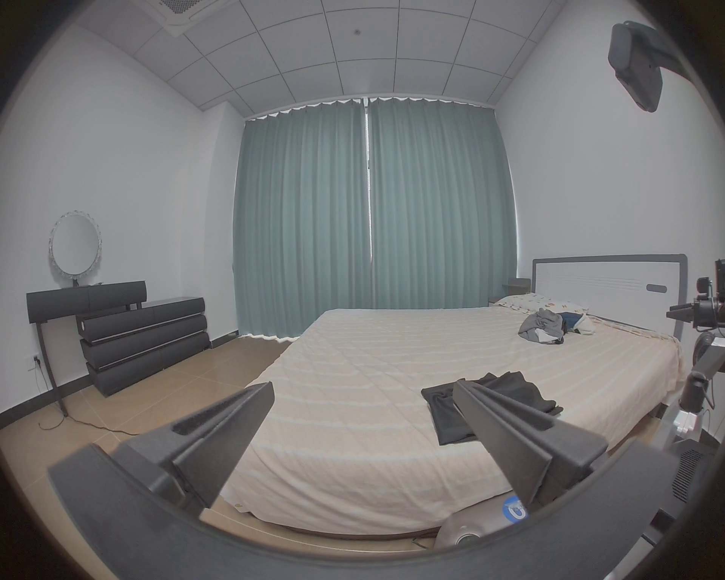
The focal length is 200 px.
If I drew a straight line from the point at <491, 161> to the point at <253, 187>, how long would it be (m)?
2.84
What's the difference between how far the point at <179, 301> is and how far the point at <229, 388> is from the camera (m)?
0.35
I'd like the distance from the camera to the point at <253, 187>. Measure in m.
2.02
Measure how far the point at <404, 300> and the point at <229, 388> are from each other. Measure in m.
1.72
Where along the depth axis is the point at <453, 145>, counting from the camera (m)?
1.80
